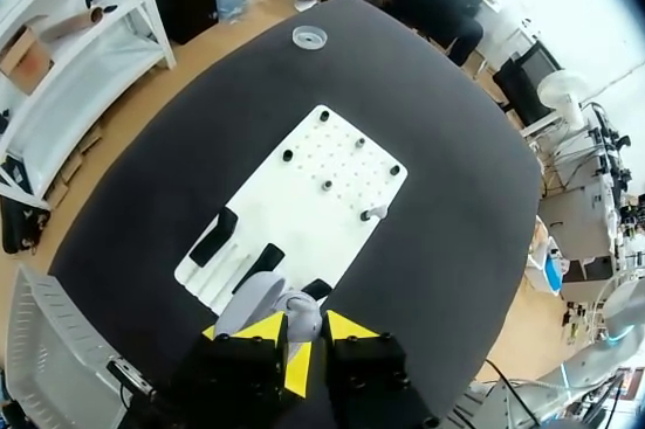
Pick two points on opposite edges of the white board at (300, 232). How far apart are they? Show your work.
True size ≈ 16.0 cm
Edges: (243, 184), (346, 270)
Size in the image = √((346 - 243)² + (270 - 184)²) = 134 px
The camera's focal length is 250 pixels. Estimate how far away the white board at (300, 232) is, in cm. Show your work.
Depth = focal length · true size / size in the image = 250 · 16.0 / 134 = 29.9 cm
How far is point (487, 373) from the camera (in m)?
1.030
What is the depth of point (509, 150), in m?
0.404
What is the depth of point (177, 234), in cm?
26.6
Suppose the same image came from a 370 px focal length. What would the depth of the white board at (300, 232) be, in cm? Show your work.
Depth = focal length · true size / size in the image = 370 · 16.0 / 134 = 44.2 cm
